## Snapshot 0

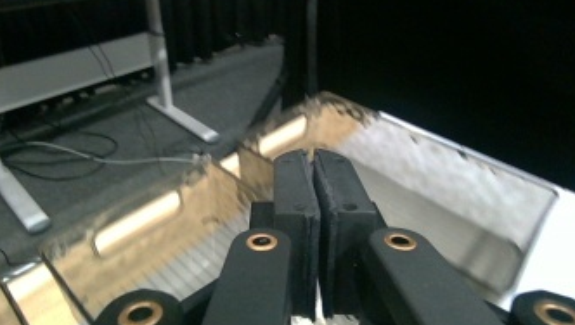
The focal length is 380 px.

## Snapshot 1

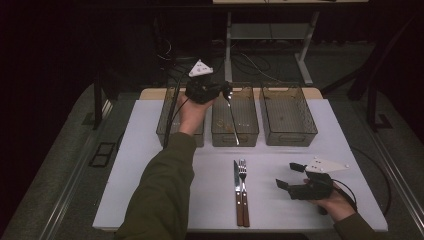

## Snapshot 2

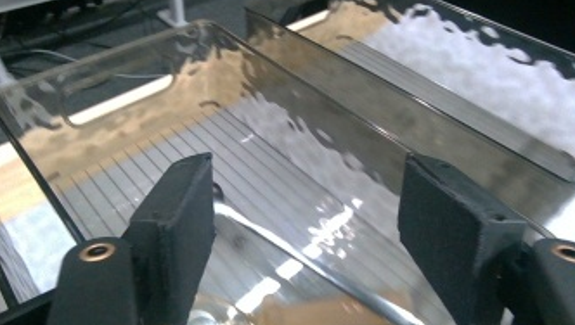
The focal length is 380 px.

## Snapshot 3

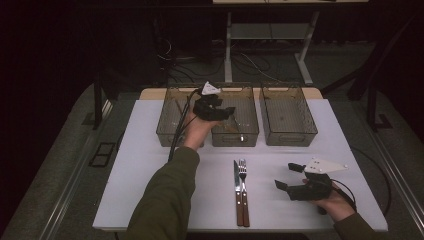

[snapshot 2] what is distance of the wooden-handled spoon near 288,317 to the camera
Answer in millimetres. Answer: 205 millimeters
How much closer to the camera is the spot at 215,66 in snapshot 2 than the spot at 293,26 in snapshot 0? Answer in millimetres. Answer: 1113 millimeters
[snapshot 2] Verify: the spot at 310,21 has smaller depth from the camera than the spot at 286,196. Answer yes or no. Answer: No
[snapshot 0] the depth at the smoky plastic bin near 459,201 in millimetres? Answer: 413 millimeters
